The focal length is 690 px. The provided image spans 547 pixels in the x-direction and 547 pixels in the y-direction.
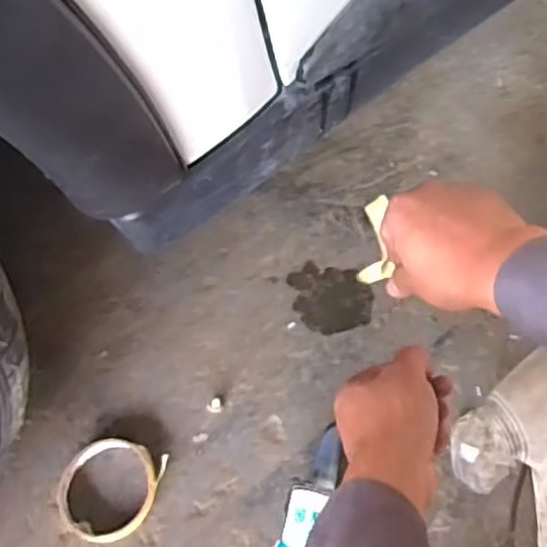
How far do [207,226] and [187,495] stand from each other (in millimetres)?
264

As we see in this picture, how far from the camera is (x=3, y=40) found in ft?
0.735

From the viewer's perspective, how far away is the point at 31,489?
0.632m

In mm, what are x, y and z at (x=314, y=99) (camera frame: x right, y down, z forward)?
(26, -109, 420)

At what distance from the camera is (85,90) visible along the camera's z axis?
0.876ft

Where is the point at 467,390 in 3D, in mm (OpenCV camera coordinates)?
(185, 110, 649)

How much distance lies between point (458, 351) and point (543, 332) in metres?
0.315

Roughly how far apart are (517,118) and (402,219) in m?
0.406

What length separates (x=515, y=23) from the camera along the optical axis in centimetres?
83.9

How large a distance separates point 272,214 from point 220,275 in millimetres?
87

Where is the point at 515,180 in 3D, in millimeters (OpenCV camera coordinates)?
(269, -104, 737)

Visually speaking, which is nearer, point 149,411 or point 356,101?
point 356,101

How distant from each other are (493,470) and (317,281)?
0.819 ft

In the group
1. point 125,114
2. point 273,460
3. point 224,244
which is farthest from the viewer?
point 224,244

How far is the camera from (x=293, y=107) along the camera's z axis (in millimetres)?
414

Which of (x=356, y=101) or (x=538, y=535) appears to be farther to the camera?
(x=538, y=535)

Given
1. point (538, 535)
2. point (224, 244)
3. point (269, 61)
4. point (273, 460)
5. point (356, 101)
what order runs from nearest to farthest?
point (269, 61) → point (356, 101) → point (538, 535) → point (273, 460) → point (224, 244)

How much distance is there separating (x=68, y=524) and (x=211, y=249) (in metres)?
0.280

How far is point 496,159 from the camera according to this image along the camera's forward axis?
0.746 metres

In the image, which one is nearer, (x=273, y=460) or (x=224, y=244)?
(x=273, y=460)

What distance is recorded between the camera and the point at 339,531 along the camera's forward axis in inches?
13.88

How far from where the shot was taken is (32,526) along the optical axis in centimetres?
62.3

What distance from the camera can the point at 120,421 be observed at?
661 mm
